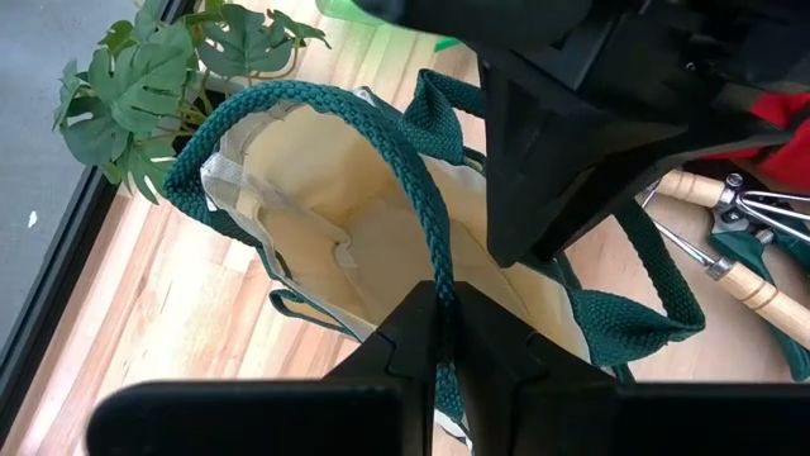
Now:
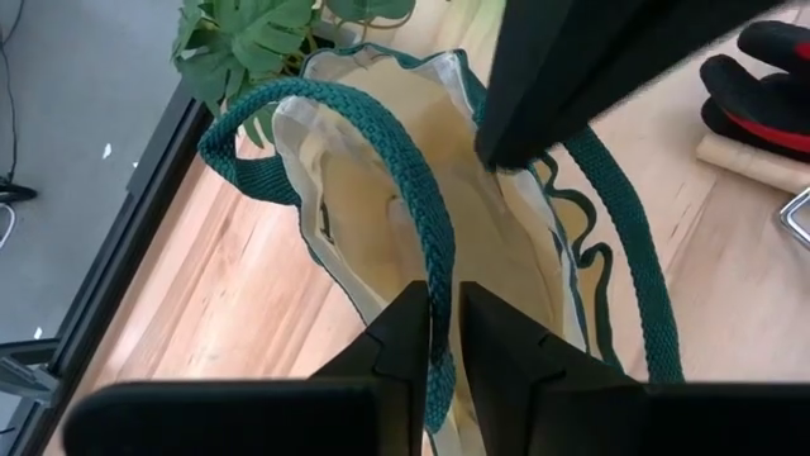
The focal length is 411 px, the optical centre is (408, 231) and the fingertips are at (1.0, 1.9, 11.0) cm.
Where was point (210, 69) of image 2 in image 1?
[95, 134]
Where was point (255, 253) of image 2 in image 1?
[173, 310]
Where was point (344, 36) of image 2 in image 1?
[234, 88]
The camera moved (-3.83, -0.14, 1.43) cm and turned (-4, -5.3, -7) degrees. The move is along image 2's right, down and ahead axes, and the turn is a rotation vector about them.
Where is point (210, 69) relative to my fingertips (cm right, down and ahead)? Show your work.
In image 1: (95, 134)
Lens distortion: small
With the camera's turn undone = (95, 134) rotated by (4, 5.3, 7) degrees = (160, 76)
Disparity in x = 160 − 210 = -50 px
Pixels from centre = 160 − 408 = -248 px
Depth = (focal length × move right − pixels from centre × move ahead) ÷ disparity = (411 × (-3.83) − (-248) × 1.43) ÷ (-50) = (-1574.13 − (-354.64)) ÷ (-50) = -1219.49 ÷ (-50) = 24.4 cm
Right of the camera ≈ -11.9 cm
Down from the camera ≈ -9.7 cm
From the fingertips = (right, down, depth) − fingertips = (-11.9, -9.7, 24.4) − (1.0, 1.9, 11.0) = (-12.9, -11.6, 13.4) cm
Would closing now pinch that exact spot? no
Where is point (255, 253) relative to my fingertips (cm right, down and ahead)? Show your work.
In image 1: (173, 310)
Lens distortion: small
With the camera's turn undone = (173, 310) rotated by (4, 5.3, 7) degrees = (217, 252)
Disparity in x = 217 − 255 = -38 px
Pixels from centre = 217 − 408 = -191 px
Depth = (focal length × move right − pixels from centre × move ahead) ÷ disparity = (411 × (-3.83) − (-191) × 1.43) ÷ (-38) = (-1574.13 − (-273.13)) ÷ (-38) = -1301 ÷ (-38) = 34.2 cm
Right of the camera = (x − centre x) × depth ÷ focal length = (255 − 408) × 34.2 ÷ 411 = -12.7 cm
Down from the camera = (y − centre y) × depth ÷ focal length = (253 − 231) × 34.2 ÷ 411 = 1.8 cm
From the fingertips = (right, down, depth) − fingertips = (-12.7, 1.8, 34.2) − (1.0, 1.9, 11.0) = (-13.7, -0.1, 23.2) cm
Would closing now pinch that exact spot? no
